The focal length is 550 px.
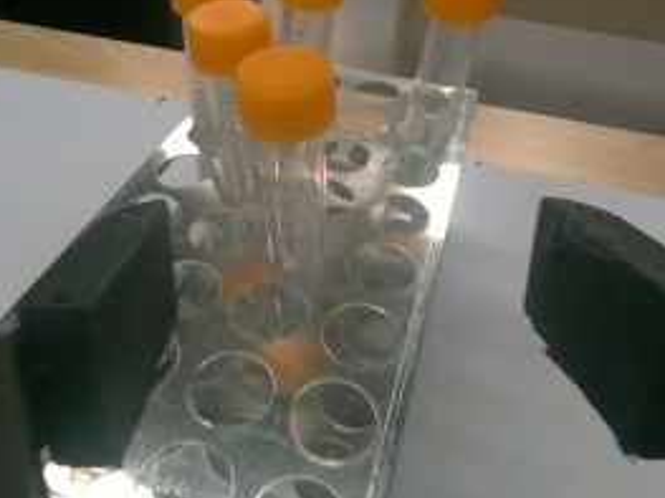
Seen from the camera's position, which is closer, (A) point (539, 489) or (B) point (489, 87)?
(A) point (539, 489)

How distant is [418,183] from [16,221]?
8.02 inches

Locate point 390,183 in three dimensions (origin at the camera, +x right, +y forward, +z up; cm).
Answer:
(1.8, 17.6, 2.1)

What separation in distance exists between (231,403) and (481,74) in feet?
6.10

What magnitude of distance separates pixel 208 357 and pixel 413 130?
0.351 feet

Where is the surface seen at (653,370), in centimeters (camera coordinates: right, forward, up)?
(4.3, 7.5, -1.6)

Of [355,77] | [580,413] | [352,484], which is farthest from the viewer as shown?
[355,77]

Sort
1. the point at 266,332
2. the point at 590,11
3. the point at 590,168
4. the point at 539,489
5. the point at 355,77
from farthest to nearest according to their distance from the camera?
1. the point at 590,11
2. the point at 590,168
3. the point at 355,77
4. the point at 539,489
5. the point at 266,332

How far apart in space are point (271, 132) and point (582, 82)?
1.94 meters

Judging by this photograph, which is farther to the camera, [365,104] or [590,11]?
[590,11]

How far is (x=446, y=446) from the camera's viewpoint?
0.637 feet

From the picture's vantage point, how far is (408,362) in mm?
131

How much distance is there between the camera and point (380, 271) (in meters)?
0.15

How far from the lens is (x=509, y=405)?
0.21m

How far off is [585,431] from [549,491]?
0.03m

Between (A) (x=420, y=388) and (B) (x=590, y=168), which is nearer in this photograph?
(A) (x=420, y=388)

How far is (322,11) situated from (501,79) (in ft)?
5.80

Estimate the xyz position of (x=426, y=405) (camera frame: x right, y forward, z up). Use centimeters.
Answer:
(3.4, 20.6, -5.8)

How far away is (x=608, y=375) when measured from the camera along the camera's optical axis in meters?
0.08

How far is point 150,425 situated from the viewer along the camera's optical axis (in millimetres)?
114

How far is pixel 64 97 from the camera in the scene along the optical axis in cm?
34.9

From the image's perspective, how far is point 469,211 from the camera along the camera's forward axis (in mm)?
287

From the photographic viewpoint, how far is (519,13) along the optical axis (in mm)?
1322
